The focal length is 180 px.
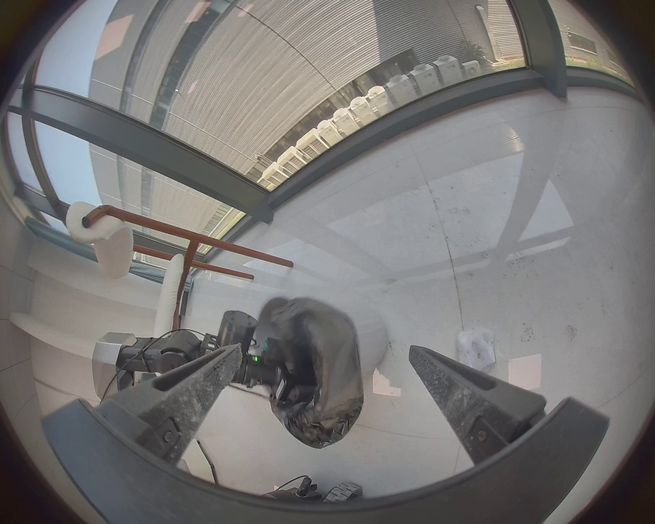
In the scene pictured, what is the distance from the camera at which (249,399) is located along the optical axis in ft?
2.315

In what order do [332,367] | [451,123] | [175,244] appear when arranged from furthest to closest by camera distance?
1. [175,244]
2. [451,123]
3. [332,367]

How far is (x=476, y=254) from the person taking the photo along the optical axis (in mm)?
330

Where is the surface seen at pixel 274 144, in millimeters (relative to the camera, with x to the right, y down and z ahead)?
(-252, -572, 728)

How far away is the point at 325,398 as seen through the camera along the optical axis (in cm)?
20.8

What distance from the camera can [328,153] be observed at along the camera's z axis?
0.721 metres

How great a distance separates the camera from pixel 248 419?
674 mm

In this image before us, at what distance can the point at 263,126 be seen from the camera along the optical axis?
0.615 m

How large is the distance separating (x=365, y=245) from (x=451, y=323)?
0.321 metres

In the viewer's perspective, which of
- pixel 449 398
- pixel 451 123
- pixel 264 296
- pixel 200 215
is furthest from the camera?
pixel 200 215

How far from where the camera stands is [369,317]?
18.23 inches

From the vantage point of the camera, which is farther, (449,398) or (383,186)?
(383,186)

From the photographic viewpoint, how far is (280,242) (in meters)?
0.863

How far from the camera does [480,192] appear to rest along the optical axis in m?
0.346

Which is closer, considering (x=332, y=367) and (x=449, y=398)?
(x=449, y=398)

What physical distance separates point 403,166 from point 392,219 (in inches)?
7.94

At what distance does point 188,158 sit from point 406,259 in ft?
3.273

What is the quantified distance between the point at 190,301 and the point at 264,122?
2.532 metres

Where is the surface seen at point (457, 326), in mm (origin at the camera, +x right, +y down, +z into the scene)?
(284, 136, 320)

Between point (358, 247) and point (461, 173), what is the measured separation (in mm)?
382

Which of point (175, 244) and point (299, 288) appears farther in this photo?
point (175, 244)

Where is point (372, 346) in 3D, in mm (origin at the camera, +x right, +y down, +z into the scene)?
(119, 215, 429)

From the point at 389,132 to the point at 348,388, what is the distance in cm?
78.8
